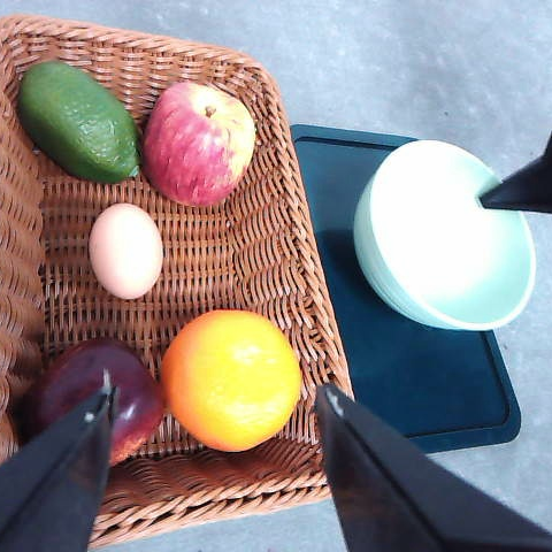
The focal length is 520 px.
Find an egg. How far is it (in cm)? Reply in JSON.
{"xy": [127, 247], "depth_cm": 30.1}
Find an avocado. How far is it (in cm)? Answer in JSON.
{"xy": [73, 117], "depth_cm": 30.8}
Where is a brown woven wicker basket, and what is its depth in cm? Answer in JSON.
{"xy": [244, 253], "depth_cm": 36.2}
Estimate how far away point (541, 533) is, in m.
0.071
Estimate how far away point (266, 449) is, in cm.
31.1
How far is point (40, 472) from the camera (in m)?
0.087
